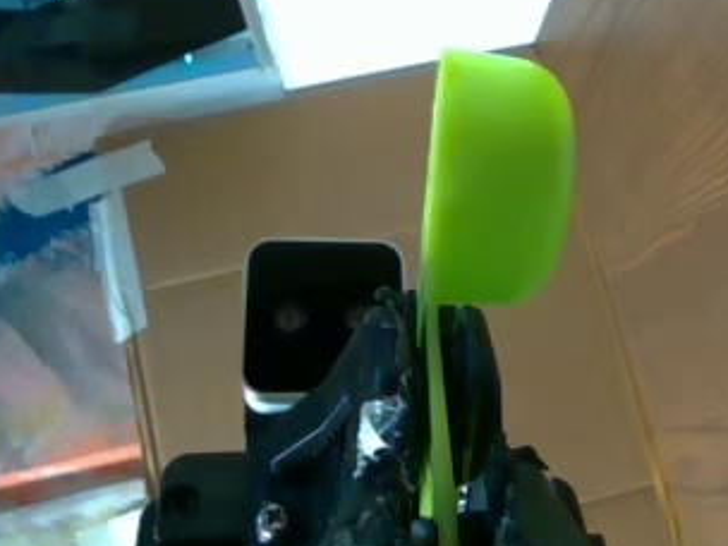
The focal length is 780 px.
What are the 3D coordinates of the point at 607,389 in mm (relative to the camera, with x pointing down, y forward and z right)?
(148, 977, 311)

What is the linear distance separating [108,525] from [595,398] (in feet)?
2.027

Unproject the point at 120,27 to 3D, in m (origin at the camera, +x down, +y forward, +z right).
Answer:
(-0.293, 0.935, -0.287)

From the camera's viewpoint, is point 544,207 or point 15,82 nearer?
point 544,207

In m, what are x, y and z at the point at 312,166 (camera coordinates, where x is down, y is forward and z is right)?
(-0.143, 1.044, -0.066)

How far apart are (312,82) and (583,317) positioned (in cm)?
48.3

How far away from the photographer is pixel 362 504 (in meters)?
0.088

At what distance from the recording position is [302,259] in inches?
7.96

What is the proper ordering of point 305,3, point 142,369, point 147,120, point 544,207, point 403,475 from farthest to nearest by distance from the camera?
point 147,120, point 142,369, point 305,3, point 544,207, point 403,475

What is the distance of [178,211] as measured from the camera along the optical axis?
1038mm

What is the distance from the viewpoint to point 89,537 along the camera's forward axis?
0.979 m

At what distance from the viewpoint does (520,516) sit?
0.073 m

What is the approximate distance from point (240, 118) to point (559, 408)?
0.569 m

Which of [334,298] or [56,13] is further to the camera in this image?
[56,13]

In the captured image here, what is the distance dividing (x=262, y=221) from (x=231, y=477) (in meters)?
0.876

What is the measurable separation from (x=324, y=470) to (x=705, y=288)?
2.143 ft

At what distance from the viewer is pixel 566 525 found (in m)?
0.072

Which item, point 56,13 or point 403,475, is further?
point 56,13

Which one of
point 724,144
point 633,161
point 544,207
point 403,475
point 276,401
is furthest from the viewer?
point 633,161

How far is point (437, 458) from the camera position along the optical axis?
0.306 ft

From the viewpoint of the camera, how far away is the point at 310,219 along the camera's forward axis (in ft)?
3.372

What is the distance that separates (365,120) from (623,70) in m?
0.387

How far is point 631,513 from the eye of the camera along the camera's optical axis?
949mm
